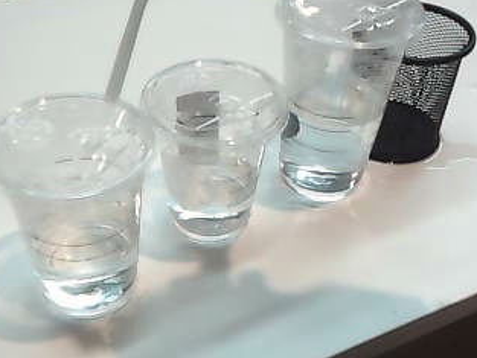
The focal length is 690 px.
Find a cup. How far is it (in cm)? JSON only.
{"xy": [66, 154], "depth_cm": 38.4}
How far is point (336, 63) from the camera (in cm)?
44.0
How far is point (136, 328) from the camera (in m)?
0.446
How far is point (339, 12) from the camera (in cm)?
44.8
